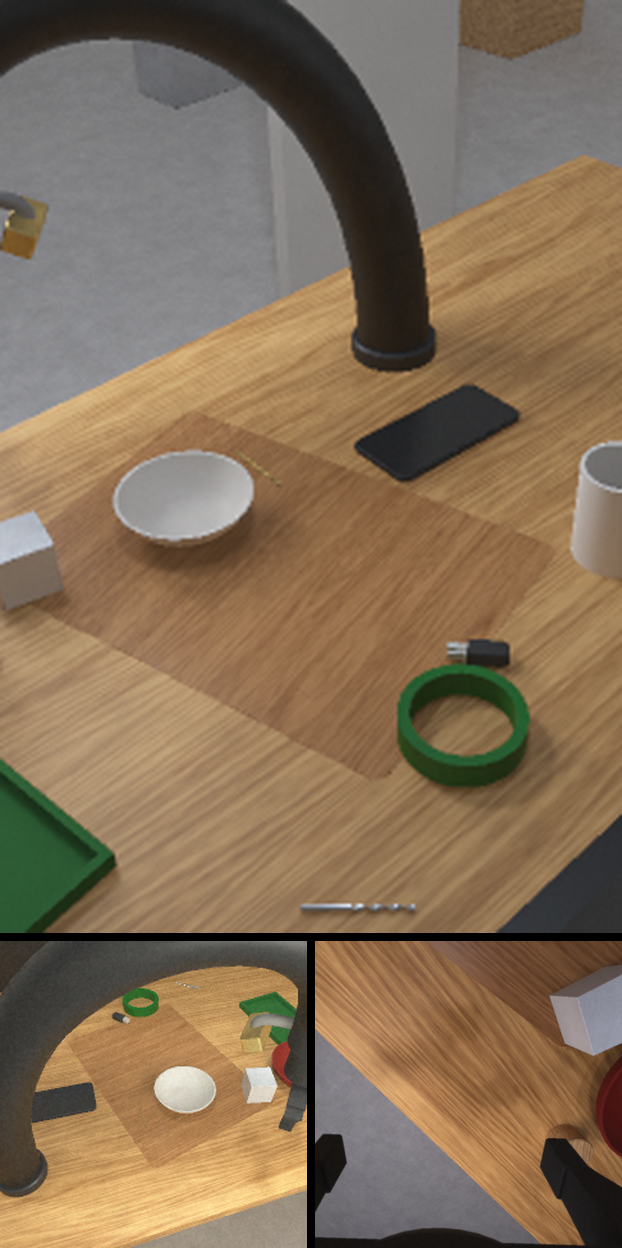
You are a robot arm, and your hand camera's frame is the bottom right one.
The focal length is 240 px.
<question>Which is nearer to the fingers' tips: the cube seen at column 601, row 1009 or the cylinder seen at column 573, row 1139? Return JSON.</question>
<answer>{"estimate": "cube"}</answer>
